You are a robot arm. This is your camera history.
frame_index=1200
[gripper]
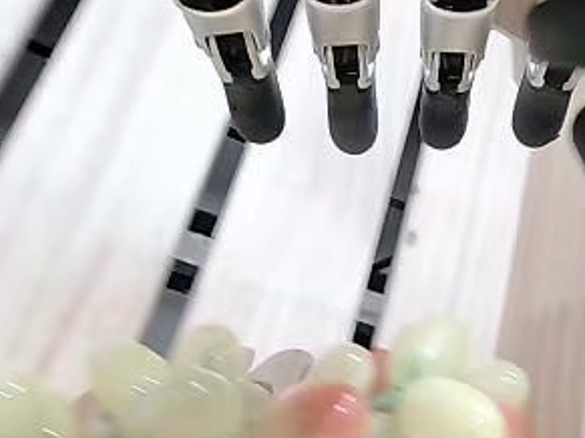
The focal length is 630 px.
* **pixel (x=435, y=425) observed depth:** 6.0 in.
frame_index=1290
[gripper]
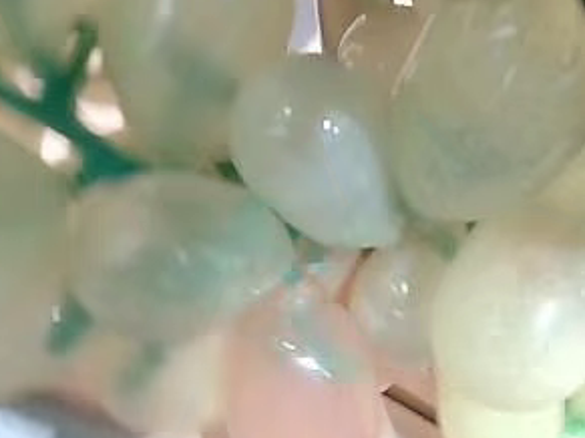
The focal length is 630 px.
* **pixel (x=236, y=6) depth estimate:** 3.1 in.
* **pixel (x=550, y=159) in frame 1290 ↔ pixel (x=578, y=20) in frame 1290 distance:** 0.6 in.
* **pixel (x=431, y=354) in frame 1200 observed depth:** 7.3 in.
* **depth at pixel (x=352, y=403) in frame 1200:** 5.8 in.
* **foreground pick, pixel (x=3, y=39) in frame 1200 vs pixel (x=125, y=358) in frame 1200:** Pixel (x=125, y=358) in frame 1200.
